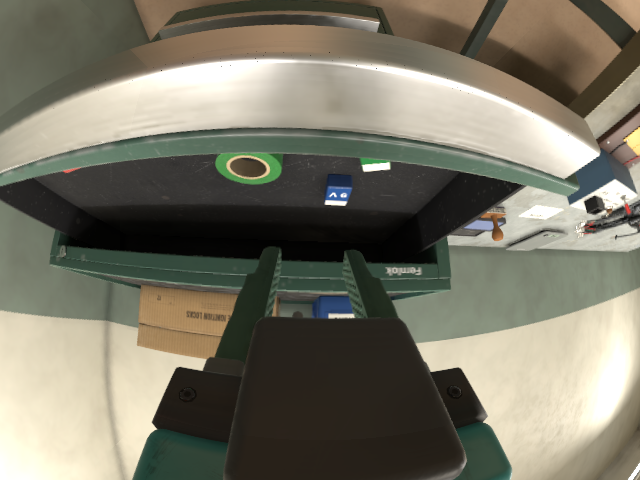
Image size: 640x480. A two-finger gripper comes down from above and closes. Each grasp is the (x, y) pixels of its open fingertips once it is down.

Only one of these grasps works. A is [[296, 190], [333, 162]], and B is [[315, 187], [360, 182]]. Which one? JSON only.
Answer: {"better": "B", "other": "misses"}

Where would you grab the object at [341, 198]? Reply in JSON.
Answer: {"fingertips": [[316, 185], [357, 187]]}

